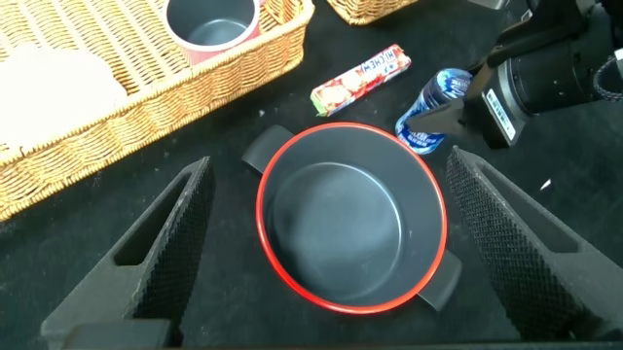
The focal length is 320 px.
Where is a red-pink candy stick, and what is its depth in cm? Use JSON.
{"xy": [360, 80], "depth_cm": 33.9}
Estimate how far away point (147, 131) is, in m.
0.283
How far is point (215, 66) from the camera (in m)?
0.267
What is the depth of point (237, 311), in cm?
26.0
